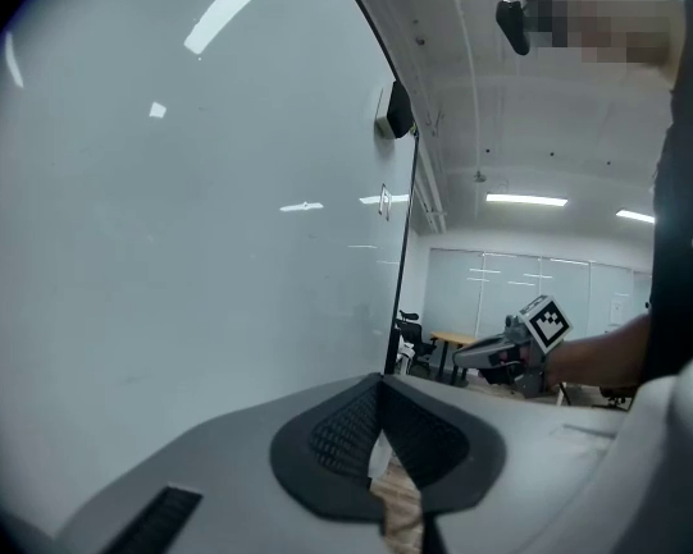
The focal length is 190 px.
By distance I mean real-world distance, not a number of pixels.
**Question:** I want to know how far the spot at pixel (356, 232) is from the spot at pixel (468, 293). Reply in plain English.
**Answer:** Straight-line distance, the spot at pixel (356, 232) to the spot at pixel (468, 293): 142.2 inches.

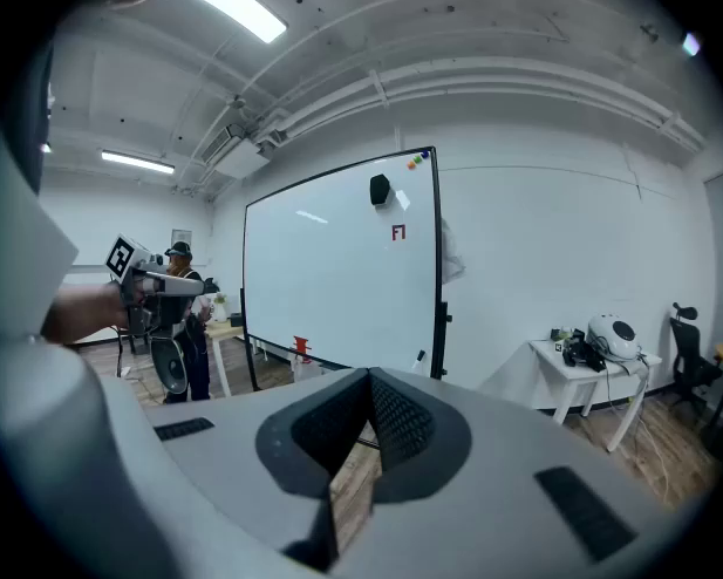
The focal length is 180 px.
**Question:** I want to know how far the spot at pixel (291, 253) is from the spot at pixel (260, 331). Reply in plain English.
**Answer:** Straight-line distance, the spot at pixel (291, 253) to the spot at pixel (260, 331): 22.2 inches.

